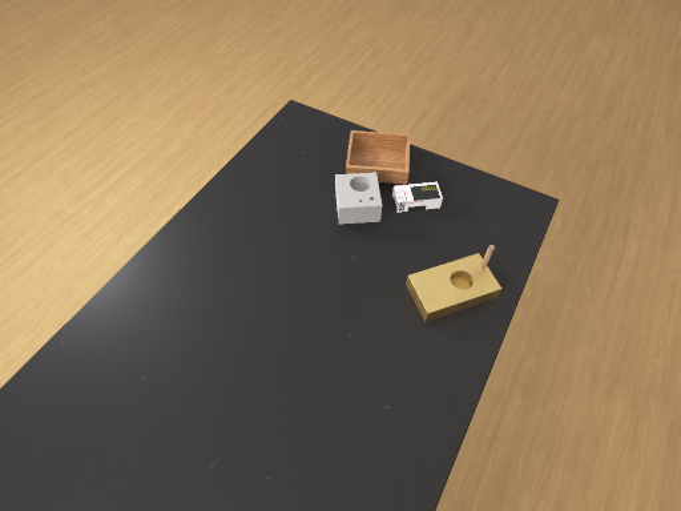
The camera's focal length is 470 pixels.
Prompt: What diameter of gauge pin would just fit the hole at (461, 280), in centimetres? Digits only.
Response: 3.6

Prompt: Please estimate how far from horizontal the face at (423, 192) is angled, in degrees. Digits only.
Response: 1

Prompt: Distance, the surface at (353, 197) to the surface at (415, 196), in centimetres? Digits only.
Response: 11.3

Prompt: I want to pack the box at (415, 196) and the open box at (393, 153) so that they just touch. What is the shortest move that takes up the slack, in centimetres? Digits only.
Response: 2.6

